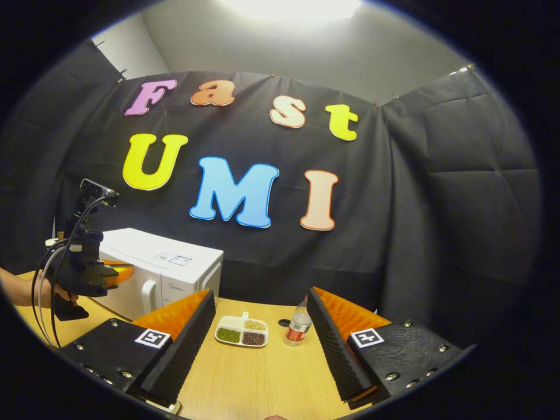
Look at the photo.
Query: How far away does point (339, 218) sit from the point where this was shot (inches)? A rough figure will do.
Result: about 32 inches
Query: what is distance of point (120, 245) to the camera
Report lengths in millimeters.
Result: about 362 millimeters
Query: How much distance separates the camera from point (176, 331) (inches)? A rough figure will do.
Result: about 3 inches
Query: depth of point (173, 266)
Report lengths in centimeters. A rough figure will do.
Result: about 36 centimeters
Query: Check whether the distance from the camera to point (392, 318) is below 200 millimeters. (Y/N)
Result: N
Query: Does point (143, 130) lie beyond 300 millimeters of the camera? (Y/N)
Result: Y
